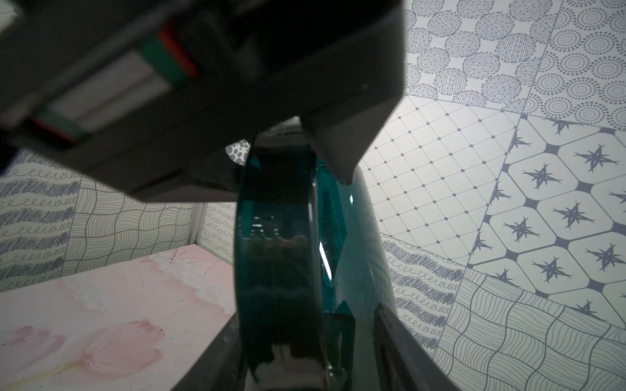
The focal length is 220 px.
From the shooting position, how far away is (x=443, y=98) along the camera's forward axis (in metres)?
0.529

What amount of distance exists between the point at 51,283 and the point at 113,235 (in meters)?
0.154

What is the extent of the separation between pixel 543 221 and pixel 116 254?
103.8 cm

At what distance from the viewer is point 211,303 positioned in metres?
0.528

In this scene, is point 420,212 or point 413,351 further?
point 420,212

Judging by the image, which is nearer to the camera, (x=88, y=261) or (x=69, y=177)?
(x=69, y=177)

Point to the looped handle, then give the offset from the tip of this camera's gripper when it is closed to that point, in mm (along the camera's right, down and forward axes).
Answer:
(277,253), offset (-9, -36, -39)

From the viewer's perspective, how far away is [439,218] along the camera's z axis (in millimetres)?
527

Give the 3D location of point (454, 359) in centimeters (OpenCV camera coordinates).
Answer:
(33.8, 36.8, 51.1)

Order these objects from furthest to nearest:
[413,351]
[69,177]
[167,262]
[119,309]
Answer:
1. [167,262]
2. [69,177]
3. [119,309]
4. [413,351]

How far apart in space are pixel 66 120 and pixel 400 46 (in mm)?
54

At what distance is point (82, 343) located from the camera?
0.357m

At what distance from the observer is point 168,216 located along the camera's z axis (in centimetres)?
70.9

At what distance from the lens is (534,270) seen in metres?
0.463

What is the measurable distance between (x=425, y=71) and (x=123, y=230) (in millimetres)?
885

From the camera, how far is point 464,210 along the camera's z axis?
0.509m

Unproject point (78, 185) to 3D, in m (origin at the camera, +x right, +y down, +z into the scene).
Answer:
(-0.517, -0.010, 0.488)

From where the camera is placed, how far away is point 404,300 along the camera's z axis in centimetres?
55.2
